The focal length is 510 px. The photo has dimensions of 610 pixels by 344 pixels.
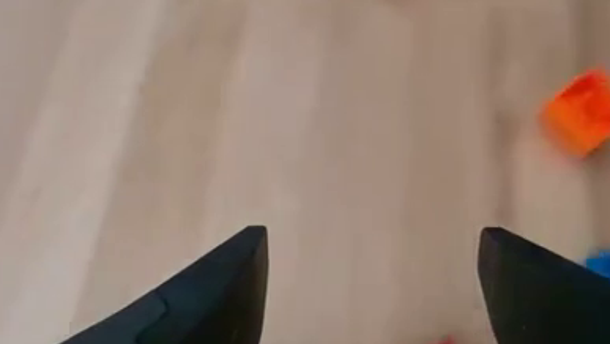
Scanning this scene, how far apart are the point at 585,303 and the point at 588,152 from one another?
0.661 feet

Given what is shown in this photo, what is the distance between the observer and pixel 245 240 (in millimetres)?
100

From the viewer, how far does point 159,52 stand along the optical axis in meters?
0.281

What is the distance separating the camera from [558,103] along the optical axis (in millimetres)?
245

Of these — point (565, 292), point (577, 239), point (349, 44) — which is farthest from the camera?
point (349, 44)

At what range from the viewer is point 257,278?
9.6 centimetres

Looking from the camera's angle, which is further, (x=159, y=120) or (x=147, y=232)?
(x=159, y=120)

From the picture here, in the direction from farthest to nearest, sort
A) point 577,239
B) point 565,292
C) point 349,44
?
point 349,44 > point 577,239 > point 565,292

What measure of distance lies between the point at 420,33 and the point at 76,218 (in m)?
0.205

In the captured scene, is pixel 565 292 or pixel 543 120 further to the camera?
pixel 543 120

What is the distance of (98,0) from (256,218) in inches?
6.31

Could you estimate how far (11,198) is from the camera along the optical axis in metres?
0.249

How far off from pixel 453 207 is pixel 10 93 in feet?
0.770

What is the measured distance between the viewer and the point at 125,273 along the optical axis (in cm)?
23.5

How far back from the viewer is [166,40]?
0.284 metres

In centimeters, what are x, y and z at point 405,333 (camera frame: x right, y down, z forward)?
(4.5, 7.2, 22.6)

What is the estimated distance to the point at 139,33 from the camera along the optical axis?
286 mm

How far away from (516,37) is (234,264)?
0.847ft

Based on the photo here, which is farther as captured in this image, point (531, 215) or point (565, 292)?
point (531, 215)

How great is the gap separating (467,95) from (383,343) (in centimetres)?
13.7

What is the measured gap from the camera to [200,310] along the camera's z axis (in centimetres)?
7.1

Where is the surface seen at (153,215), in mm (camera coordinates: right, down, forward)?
(-72, 21, 246)

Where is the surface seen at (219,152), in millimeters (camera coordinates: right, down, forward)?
(-42, -10, 259)
